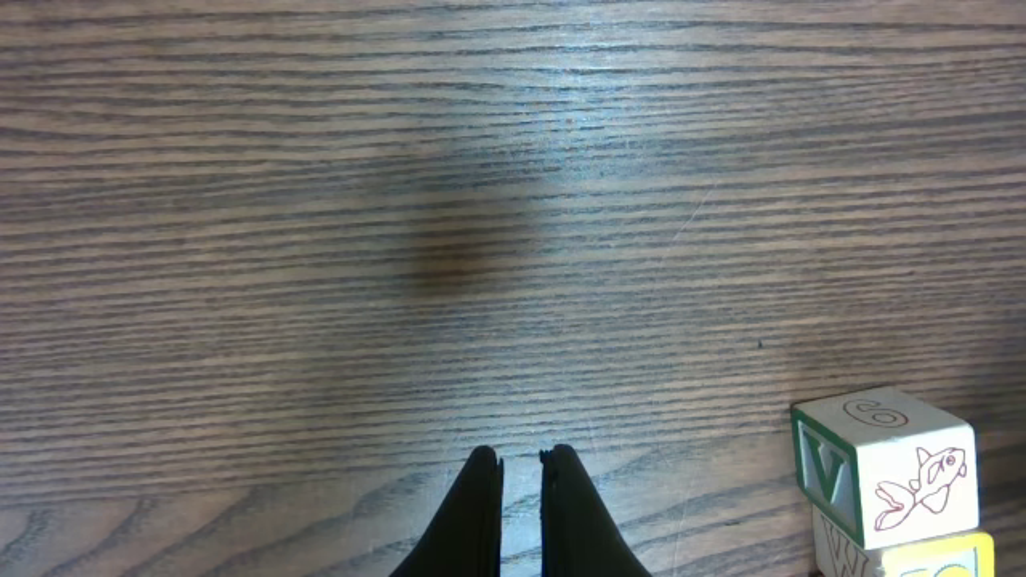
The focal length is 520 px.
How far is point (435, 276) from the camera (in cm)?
14.5
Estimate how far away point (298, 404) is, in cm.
15.0
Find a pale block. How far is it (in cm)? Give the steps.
Location: (885, 449)
Opposite edges: (873, 390), (901, 542)
Apparent span = sqrt((901 - 873)**2 + (542 - 390)**2) = 155 px
Physical span ~ 4.0 cm
Distance = focal length * physical span / apparent span = 520 * 4.0 / 155 = 13.4 cm
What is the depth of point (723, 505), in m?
0.161
